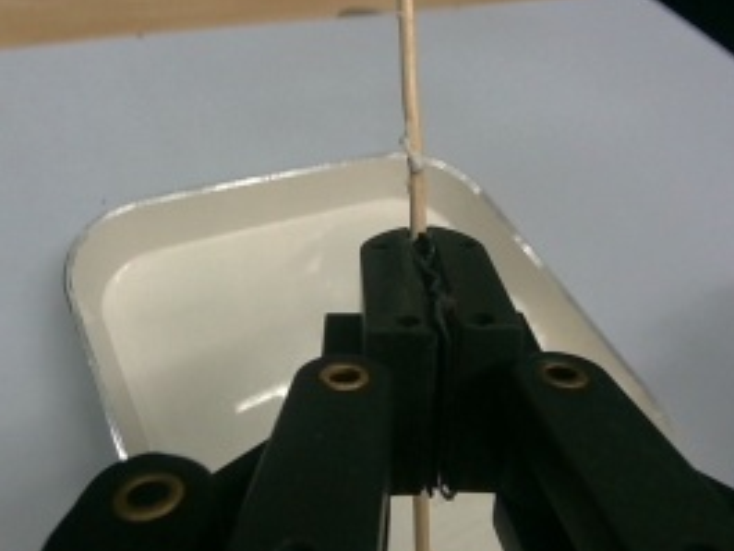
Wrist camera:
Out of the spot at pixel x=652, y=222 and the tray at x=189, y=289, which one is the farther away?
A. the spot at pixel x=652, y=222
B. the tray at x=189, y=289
A

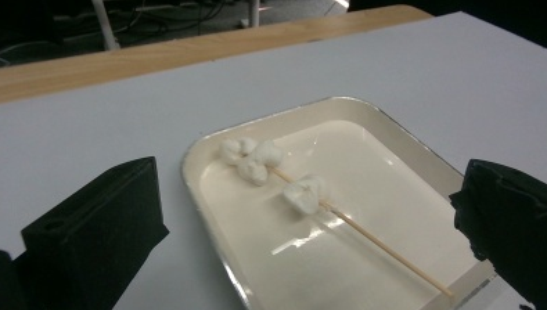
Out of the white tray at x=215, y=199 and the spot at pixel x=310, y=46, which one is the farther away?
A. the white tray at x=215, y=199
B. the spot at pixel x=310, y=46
B

